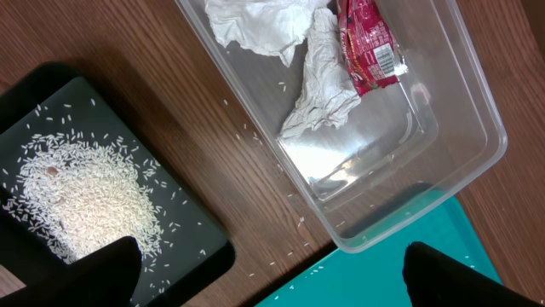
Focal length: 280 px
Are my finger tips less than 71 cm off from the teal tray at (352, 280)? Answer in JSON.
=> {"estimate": true}
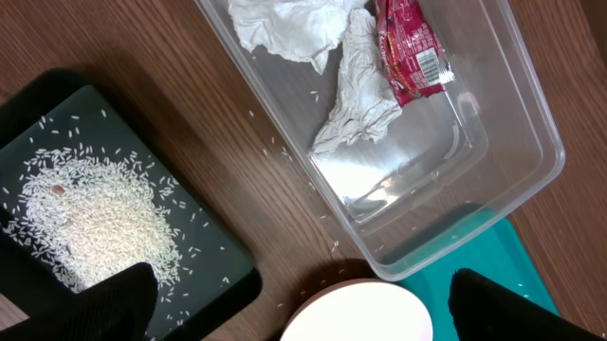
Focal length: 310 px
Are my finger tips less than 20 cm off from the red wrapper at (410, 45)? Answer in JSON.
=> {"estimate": false}
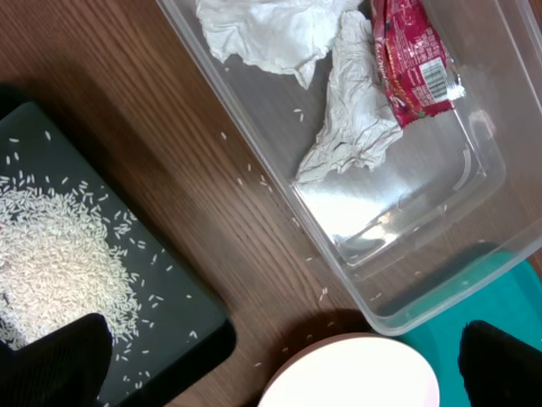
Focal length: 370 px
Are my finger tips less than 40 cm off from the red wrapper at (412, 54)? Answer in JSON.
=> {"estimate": true}
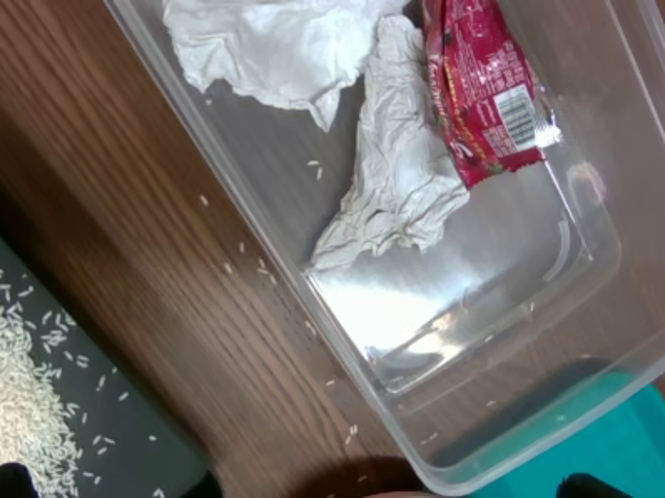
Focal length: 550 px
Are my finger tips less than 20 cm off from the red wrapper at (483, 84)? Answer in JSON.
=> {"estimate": false}
